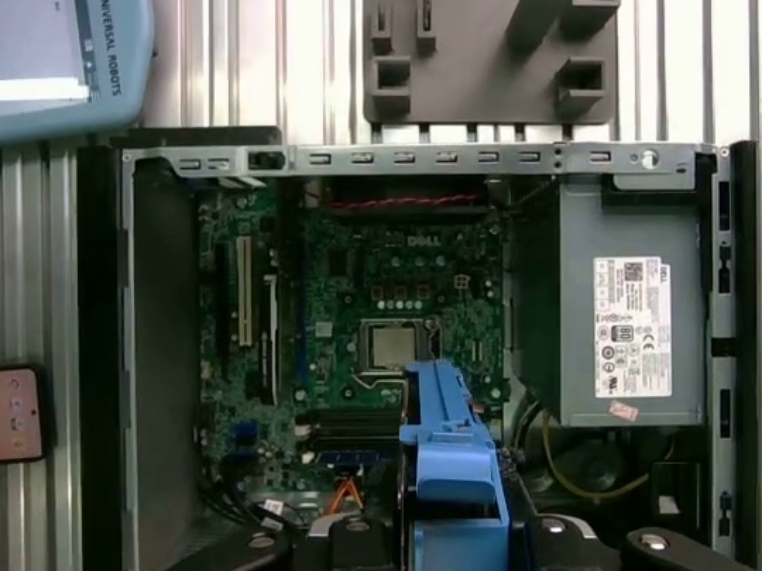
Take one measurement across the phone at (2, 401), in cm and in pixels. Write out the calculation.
True size: about 7.8 cm
Endpoints: (2, 367), (2, 461)
Size in pixels = 461 - 367 = 94 px
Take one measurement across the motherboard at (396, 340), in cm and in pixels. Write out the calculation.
True size: about 24.3 cm
Endpoints: (201, 340), (503, 341)
Size in pixels = sqrt((503 - 201)^2 + (341 - 340)^2) = 302 px
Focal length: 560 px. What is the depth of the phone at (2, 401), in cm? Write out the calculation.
Depth = focal length * true size / size in pixels = 560 * 7.8 / 94 = 46.5 cm
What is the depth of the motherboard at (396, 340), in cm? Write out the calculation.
Depth = focal length * true size / size in pixels = 560 * 24.3 / 302 = 45.1 cm
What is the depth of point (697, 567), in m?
0.097
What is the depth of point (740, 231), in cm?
29.5
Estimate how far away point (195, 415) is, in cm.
43.4
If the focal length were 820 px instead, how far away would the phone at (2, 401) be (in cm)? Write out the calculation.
Depth = focal length * true size / size in pixels = 820 * 7.8 / 94 = 68.0 cm
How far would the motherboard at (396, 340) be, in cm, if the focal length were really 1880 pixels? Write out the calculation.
Depth = focal length * true size / size in pixels = 1880 * 24.3 / 302 = 151.3 cm
